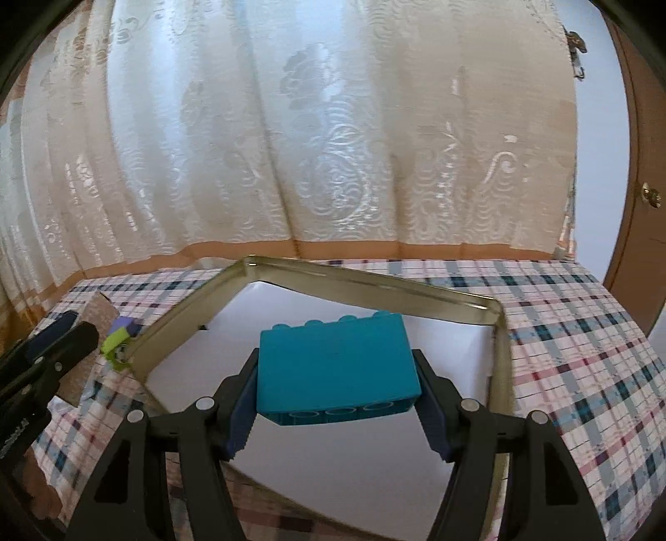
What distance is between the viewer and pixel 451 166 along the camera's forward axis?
0.282 m

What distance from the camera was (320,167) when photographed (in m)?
0.297

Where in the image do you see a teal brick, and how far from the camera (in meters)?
(335, 370), 0.093 meters

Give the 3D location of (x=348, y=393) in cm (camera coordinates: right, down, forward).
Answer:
(0.4, 3.9, 8.7)

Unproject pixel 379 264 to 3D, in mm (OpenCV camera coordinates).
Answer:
(62, -32, 360)

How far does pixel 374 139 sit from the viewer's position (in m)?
0.266

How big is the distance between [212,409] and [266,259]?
243 millimetres

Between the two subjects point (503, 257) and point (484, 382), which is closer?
point (484, 382)

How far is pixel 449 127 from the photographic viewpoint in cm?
25.0

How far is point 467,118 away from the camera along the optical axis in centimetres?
23.6

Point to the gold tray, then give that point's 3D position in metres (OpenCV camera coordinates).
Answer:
(370,287), at (0.035, 0.001, 0.254)

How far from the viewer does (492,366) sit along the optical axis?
0.181 meters

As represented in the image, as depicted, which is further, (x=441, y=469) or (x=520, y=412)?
(x=520, y=412)

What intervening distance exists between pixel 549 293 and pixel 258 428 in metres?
0.392

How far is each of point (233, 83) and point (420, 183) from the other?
27.6 centimetres

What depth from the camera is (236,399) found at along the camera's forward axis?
77 mm

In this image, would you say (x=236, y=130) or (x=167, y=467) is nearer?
(x=167, y=467)

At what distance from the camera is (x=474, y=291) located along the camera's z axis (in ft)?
0.971

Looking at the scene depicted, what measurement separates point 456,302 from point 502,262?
0.206 m
